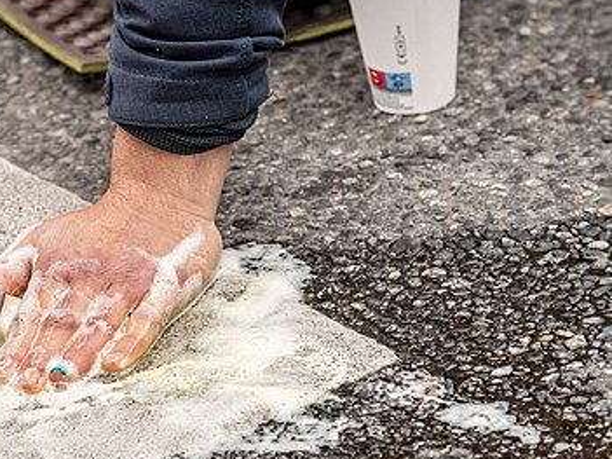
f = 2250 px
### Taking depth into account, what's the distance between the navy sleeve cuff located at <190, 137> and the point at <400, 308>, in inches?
Around 7.5 inches.

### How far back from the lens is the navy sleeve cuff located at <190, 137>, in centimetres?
The navy sleeve cuff located at <190, 137> sits about 156.1 centimetres away.

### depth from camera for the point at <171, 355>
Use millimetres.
Looks like 1480 millimetres.

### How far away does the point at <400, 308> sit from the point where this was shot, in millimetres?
Maybe 1493 millimetres.

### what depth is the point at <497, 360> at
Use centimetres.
It's roughly 142.0 centimetres from the lens.

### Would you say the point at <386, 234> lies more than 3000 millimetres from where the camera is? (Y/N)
N

